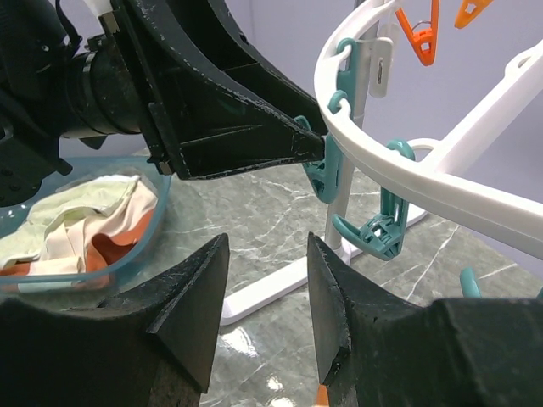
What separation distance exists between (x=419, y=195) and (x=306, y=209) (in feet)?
1.526

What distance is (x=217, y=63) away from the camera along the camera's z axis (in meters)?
0.207

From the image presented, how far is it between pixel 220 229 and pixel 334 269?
1.513 feet

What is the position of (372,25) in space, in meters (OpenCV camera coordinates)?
(0.065, -0.120, 0.226)

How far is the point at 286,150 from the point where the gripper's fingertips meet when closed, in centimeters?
6.0

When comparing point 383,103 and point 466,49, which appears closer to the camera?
point 466,49

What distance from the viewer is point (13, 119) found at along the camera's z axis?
194mm

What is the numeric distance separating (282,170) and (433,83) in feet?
0.956

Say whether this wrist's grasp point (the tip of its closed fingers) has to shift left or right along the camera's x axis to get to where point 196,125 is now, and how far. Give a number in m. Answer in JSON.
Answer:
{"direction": "left", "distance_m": 0.041}

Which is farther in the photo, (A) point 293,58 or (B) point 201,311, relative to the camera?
(A) point 293,58

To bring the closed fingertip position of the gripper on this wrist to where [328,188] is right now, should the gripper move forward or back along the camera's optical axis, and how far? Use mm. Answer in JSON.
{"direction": "forward", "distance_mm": 49}

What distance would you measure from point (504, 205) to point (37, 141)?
0.250 metres

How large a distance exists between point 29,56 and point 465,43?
441 millimetres

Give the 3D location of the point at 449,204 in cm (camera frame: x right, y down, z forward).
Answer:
(4.8, 0.1, 9.3)

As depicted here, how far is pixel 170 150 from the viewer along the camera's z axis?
0.617ft

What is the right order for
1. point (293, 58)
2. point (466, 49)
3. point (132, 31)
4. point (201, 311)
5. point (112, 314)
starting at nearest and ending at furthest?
point (112, 314), point (201, 311), point (132, 31), point (466, 49), point (293, 58)

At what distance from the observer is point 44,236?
19.24 inches

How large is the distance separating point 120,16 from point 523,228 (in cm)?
17.9

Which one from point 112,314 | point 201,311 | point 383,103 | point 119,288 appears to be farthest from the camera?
point 383,103

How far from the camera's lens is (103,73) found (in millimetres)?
194

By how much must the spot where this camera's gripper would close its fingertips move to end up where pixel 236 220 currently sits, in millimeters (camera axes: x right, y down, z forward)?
(-64, 14, 408)

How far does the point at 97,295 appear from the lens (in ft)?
1.560

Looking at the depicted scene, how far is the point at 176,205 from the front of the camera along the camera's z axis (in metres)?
0.589

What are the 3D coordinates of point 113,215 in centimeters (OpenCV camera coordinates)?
(-25.1, 2.2, 50.5)

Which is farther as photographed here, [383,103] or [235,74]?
[383,103]

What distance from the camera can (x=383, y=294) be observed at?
0.269 feet

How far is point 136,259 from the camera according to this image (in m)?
0.479
